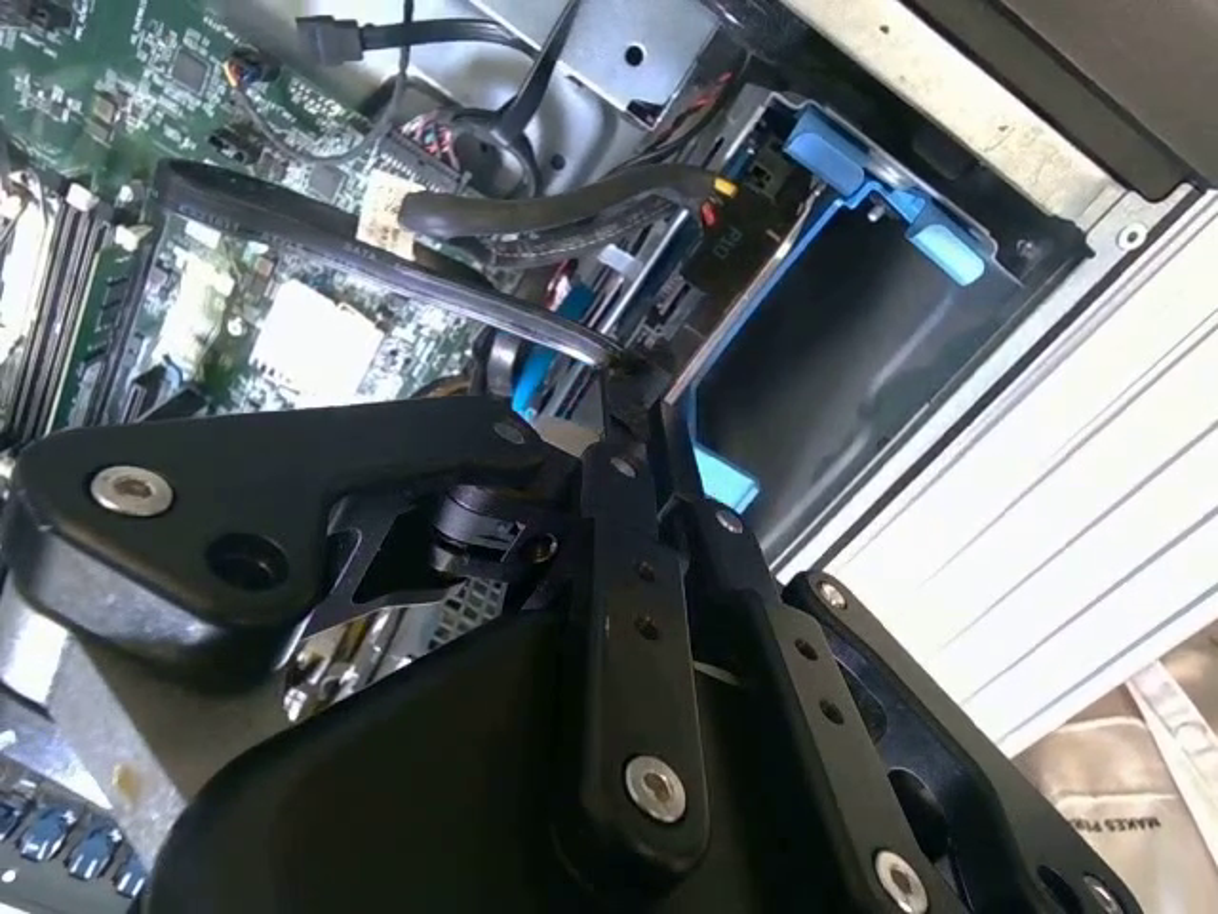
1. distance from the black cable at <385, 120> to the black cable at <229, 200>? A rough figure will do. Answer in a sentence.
The real-world distance between the black cable at <385, 120> and the black cable at <229, 200> is approximately 6 in.
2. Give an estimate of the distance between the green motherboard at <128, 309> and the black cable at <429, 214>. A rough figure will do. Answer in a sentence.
The green motherboard at <128, 309> and the black cable at <429, 214> sit about 10 in from each other.
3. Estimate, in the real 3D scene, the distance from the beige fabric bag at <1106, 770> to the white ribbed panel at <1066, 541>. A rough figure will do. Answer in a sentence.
The Euclidean distance from the beige fabric bag at <1106, 770> to the white ribbed panel at <1066, 541> measures 11 in.
